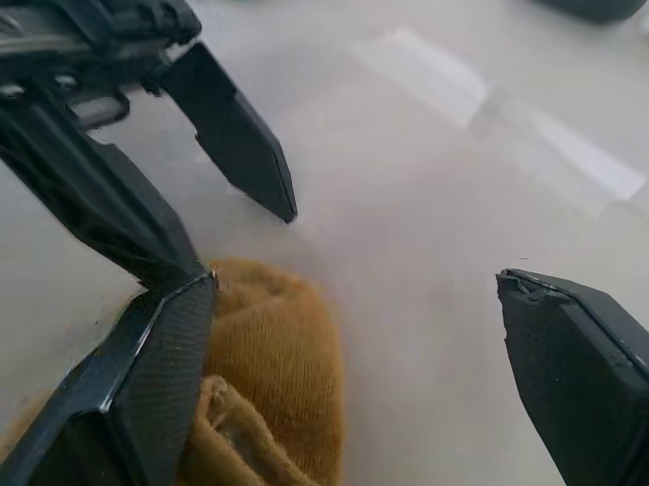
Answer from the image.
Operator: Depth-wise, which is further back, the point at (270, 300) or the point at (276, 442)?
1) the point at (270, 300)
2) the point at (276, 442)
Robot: 1
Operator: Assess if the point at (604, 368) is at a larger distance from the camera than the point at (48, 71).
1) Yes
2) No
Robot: 2
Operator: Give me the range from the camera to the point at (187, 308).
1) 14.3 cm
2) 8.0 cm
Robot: 2
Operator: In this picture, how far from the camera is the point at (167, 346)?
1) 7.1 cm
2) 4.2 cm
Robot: 1
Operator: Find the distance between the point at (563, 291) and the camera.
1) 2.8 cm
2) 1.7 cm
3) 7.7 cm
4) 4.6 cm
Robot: 3
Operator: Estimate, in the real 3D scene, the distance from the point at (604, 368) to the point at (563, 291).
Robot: 1.9 cm.
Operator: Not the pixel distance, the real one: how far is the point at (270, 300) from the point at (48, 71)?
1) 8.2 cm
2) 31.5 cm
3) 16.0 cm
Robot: 1
